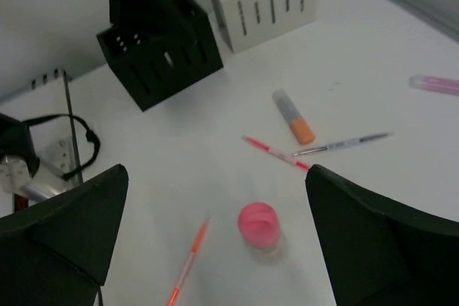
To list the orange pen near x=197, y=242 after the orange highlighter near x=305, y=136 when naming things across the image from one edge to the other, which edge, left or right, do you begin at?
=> Right.
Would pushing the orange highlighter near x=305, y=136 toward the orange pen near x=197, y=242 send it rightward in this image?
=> No.
